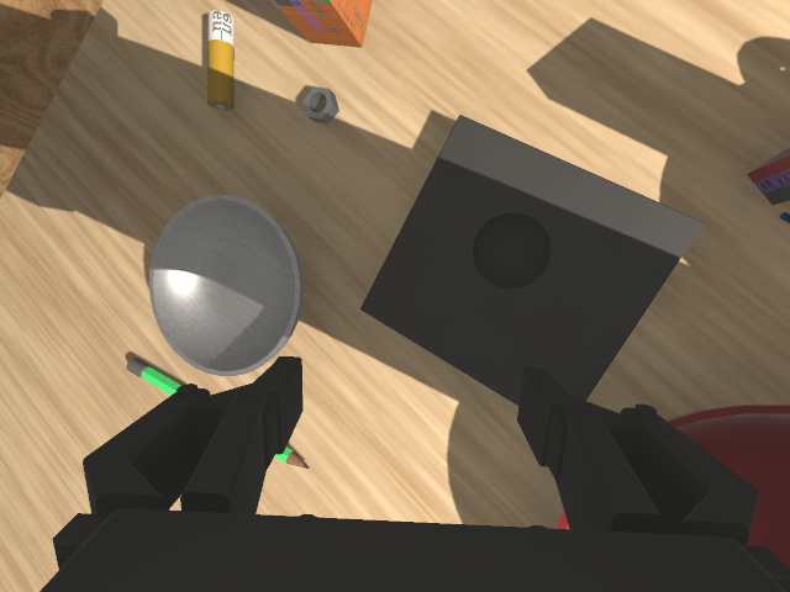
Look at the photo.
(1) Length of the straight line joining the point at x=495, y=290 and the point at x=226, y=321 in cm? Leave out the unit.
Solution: 16
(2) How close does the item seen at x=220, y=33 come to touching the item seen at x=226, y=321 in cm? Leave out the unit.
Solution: 6
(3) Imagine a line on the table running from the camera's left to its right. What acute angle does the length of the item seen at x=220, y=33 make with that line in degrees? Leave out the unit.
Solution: 88
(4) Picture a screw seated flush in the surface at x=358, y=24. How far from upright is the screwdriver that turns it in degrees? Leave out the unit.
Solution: 90
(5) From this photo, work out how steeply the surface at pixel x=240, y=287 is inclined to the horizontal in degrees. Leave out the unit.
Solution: 0
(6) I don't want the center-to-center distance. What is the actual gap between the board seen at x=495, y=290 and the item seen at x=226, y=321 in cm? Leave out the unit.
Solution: 3
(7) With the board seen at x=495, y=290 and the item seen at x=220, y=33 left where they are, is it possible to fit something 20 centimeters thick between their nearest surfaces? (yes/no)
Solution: no
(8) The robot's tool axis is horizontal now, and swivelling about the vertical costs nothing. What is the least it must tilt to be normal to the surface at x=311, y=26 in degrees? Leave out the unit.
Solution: 0
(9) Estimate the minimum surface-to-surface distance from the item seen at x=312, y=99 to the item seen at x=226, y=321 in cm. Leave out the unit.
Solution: 6
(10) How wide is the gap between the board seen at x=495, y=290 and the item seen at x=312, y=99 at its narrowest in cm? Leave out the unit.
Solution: 7
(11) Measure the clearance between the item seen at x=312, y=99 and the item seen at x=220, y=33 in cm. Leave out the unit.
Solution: 5
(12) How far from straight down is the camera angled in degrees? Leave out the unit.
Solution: 18
